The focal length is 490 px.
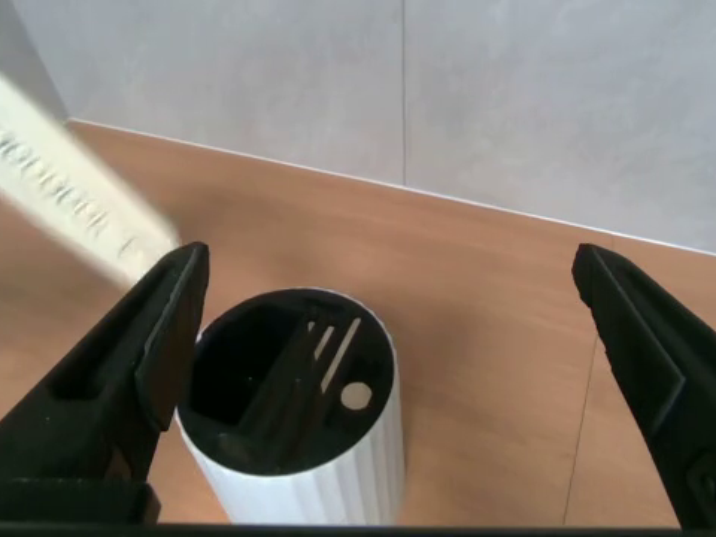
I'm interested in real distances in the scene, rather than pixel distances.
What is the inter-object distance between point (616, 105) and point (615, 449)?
0.367m

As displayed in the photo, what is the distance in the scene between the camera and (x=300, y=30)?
0.650m

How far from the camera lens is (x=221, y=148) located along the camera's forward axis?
0.876m

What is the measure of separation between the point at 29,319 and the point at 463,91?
0.651 meters

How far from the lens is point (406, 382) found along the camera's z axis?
1.727 ft

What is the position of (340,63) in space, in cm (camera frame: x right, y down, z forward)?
(-2.4, -27.9, 65.7)

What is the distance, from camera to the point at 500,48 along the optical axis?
55.4 centimetres

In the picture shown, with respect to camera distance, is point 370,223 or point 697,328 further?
point 370,223

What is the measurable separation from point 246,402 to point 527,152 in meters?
0.485

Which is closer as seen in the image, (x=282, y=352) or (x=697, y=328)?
(x=697, y=328)

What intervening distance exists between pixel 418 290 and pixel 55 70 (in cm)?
85.1

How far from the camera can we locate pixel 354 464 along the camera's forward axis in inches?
11.17

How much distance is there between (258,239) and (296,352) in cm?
43.9

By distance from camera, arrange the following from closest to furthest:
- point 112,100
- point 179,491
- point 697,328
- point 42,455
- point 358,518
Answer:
point 42,455, point 697,328, point 358,518, point 179,491, point 112,100

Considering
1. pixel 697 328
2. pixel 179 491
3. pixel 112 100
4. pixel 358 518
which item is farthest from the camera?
pixel 112 100

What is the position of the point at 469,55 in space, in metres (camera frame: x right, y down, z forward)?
(0.132, -0.253, 0.576)

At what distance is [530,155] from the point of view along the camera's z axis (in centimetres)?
62.4

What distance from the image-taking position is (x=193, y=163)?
0.889 m

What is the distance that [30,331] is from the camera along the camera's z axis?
0.638m

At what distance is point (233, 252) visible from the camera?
28.32 inches

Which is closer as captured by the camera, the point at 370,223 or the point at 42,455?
the point at 42,455

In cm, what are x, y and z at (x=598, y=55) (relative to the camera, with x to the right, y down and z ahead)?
(25.7, -22.8, 51.5)

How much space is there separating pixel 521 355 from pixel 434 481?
17.5 cm
